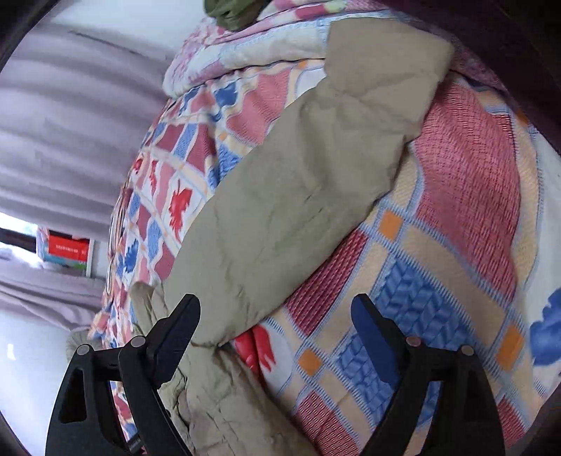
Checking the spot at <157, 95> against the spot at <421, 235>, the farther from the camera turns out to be the spot at <157, 95>.
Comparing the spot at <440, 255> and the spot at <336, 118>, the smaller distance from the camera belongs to the spot at <440, 255>.
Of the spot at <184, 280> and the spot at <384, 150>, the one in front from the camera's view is the spot at <384, 150>.
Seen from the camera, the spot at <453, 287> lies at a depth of 8.9cm.
